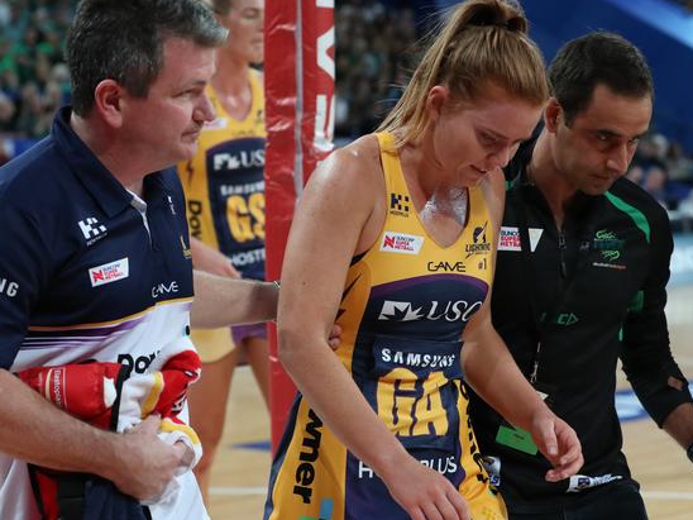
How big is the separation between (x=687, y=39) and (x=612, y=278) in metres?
21.7

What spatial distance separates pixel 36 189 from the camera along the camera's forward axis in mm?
2182

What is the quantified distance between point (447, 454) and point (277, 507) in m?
0.39

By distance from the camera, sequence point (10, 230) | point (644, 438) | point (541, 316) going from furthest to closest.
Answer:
1. point (644, 438)
2. point (541, 316)
3. point (10, 230)

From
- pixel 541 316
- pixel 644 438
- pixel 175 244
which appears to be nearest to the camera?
pixel 175 244

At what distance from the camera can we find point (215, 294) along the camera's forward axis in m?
2.79

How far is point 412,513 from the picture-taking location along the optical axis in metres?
2.27

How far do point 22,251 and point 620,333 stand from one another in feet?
5.55

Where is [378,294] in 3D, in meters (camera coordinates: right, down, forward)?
(0.07, 0.07, 2.52)

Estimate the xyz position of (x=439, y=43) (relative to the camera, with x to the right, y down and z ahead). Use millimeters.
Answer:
(198, -460, 2579)

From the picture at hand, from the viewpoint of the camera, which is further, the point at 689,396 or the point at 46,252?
the point at 689,396

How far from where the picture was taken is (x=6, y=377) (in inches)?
82.0

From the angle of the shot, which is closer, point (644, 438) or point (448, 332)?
point (448, 332)

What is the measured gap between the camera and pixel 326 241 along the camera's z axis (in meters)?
2.42

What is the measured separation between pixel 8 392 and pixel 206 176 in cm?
328

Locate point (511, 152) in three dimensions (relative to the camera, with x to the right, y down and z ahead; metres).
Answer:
(0.35, -0.23, 2.56)

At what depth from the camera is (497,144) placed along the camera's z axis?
2491 millimetres

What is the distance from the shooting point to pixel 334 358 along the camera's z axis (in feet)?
7.78

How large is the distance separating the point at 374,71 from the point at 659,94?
576 cm

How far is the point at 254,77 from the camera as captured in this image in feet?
18.6

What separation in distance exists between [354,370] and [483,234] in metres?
0.43

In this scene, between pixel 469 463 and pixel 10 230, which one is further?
pixel 469 463

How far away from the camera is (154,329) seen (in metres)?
2.38
